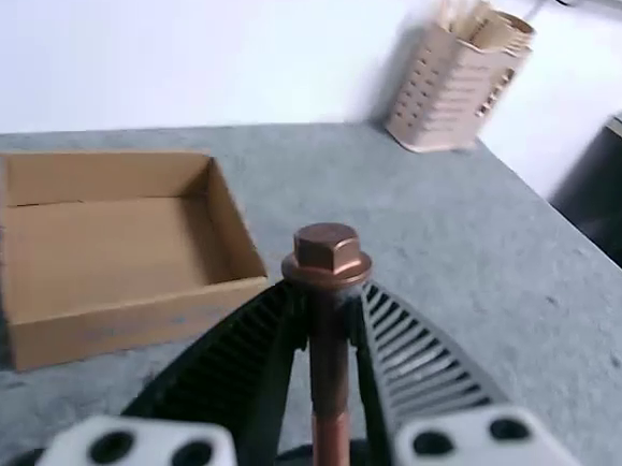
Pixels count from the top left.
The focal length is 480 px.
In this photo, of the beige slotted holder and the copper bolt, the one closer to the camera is the copper bolt.
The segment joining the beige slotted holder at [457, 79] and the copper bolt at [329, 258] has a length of fifty-eight centimetres.
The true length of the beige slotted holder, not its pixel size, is twenty-two centimetres.
